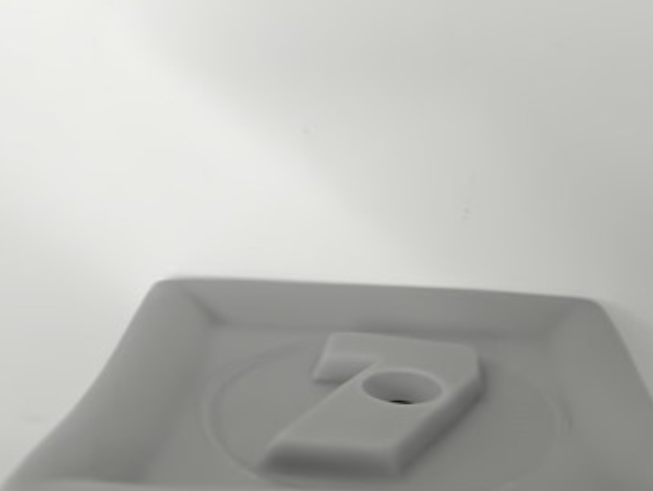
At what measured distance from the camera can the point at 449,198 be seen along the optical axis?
0.111 meters

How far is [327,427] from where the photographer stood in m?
0.081

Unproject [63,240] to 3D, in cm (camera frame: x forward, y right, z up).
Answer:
(11.5, -3.1, 0.0)

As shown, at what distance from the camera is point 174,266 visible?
11.5 centimetres

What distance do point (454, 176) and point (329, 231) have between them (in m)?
0.016

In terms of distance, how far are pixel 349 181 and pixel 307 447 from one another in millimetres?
41

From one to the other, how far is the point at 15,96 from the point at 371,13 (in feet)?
0.138

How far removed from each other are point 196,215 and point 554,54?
0.046 metres

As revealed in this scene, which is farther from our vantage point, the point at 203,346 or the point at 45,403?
the point at 45,403

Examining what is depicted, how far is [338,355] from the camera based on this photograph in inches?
3.70

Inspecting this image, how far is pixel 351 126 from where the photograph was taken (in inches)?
4.31

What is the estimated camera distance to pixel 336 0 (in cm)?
10.6

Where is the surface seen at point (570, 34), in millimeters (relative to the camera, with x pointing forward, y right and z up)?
(105, 28, 24)

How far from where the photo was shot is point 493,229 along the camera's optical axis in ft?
0.364

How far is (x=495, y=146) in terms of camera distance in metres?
0.109

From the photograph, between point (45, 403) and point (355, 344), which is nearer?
point (355, 344)

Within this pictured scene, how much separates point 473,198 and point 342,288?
0.019m

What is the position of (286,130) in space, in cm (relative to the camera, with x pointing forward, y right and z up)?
(11.0, -0.5, 1.3)

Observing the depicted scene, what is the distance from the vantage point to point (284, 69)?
109mm
